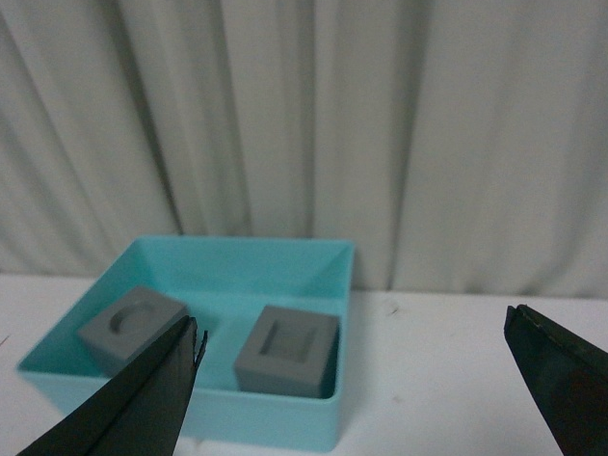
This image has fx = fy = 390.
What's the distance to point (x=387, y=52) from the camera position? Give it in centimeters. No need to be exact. 38
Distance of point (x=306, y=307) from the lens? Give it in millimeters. 552
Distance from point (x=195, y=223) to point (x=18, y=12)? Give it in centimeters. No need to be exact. 30
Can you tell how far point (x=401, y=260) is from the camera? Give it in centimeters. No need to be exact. 53
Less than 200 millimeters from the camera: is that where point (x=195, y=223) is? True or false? false
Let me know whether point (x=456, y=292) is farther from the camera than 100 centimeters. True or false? false
